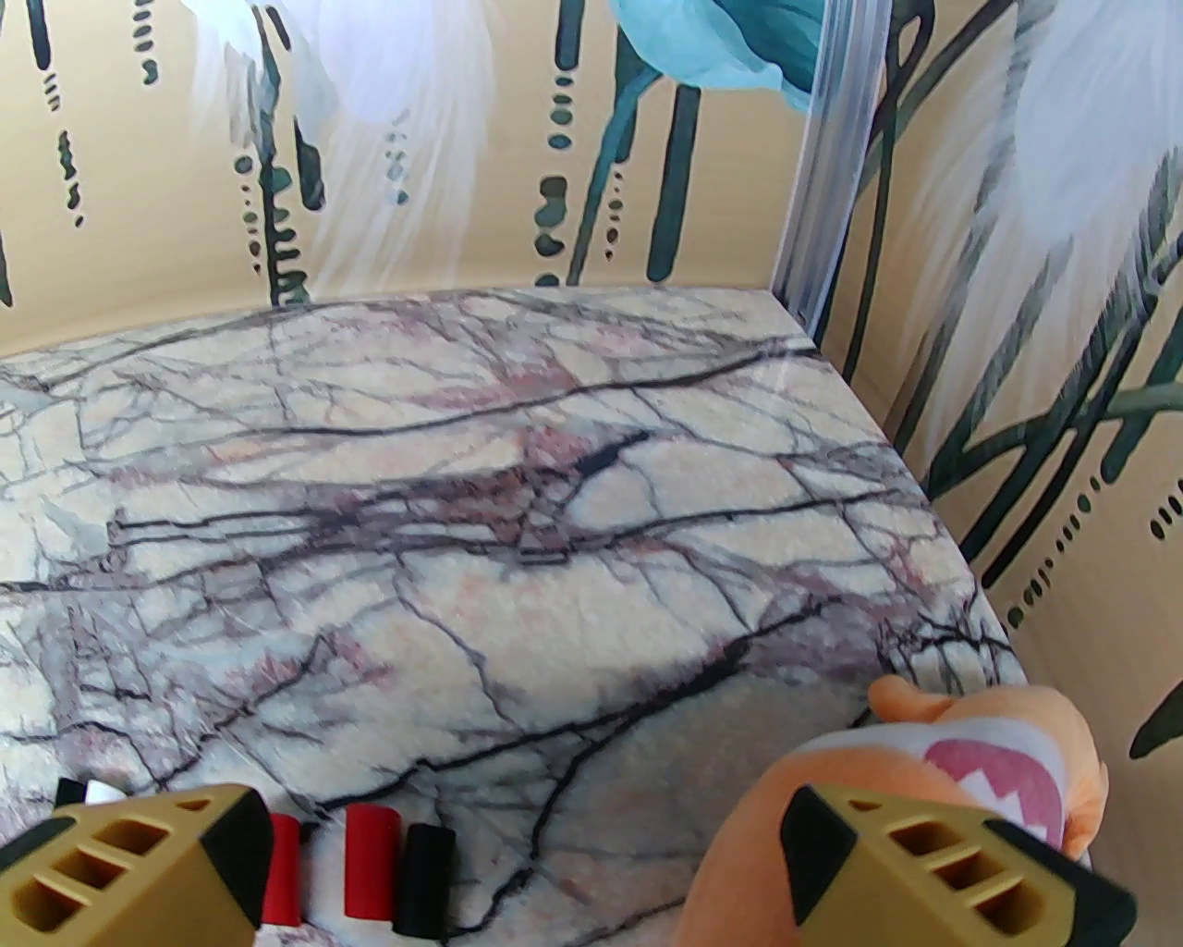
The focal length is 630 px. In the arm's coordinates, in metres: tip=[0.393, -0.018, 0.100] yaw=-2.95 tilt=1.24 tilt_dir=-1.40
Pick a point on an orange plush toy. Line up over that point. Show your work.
Orange plush toy: pixel (971, 758)
Going straight down, the gripper lands at: (524, 869)
Error right in the image ≈ 0.103 m
Error up in the image ≈ -0.002 m
Image right, in the arm's axes = (cos(yaw), sin(yaw)) = (cos(-2.95), sin(-2.95)) = (-0.982, -0.190)
Image up, in the arm's axes = (-sin(yaw), cos(yaw)) = (0.190, -0.982)
Move = error right * image right + error up * image up = 0.103 * (-0.982, -0.190) + (-0.002) * (0.190, -0.982) = (-0.102, -0.018) m
Target = tip + move = (0.393, -0.018) + (-0.102, -0.018) = (0.291, -0.036) m
Distance to move = sqrt((-0.102)^2 + (-0.018)^2) = 0.104 m
Lined up to begin with (within 0.02 m)? 0.104 >= 0.02, so no
